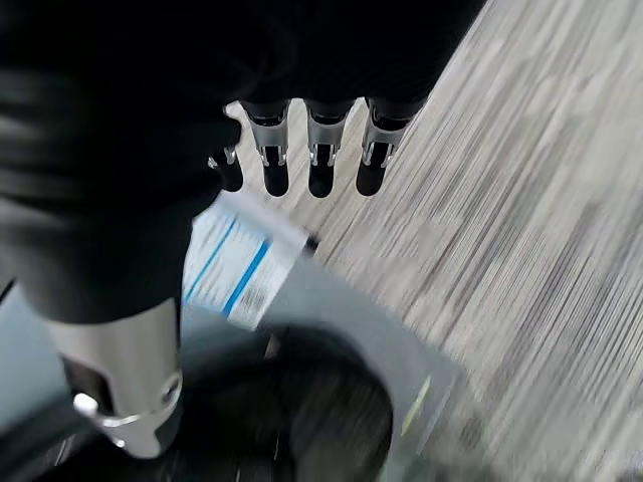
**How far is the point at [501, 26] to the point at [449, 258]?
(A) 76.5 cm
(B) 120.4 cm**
(A) 76.5 cm

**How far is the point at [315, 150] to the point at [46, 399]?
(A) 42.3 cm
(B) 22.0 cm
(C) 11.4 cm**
(B) 22.0 cm

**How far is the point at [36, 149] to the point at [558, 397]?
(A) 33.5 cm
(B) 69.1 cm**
(B) 69.1 cm

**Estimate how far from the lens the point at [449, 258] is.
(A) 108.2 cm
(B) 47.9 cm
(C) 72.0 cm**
(C) 72.0 cm

